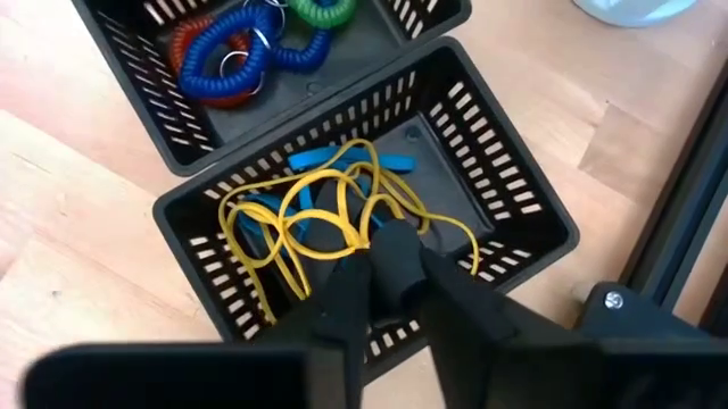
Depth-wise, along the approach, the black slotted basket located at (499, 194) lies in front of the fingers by 89mm.
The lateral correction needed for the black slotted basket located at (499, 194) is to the right.
